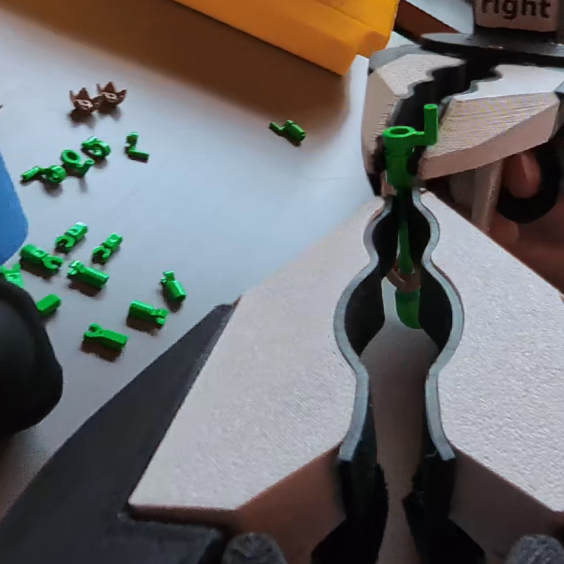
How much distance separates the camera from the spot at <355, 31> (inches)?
~16.8 in

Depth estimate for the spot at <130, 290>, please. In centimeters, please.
~24.5 cm

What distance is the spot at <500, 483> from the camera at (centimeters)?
~6.4 cm

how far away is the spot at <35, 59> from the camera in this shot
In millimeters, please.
~329 mm

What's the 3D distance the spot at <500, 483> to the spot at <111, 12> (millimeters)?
~411 mm

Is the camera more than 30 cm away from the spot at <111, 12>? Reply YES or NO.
YES

